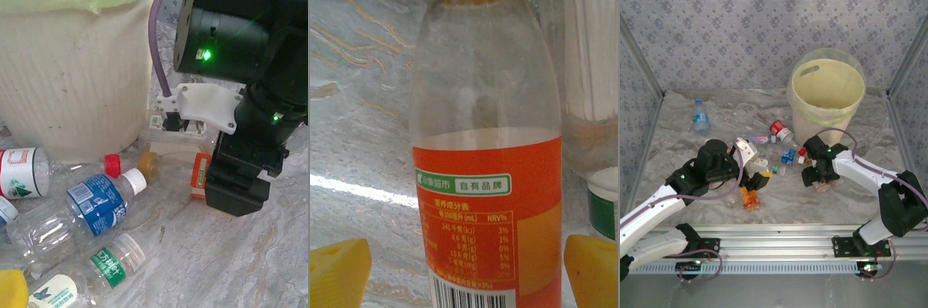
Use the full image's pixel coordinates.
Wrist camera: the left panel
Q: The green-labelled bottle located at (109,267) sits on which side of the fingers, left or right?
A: left
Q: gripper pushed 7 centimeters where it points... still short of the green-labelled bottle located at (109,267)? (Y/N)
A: Y
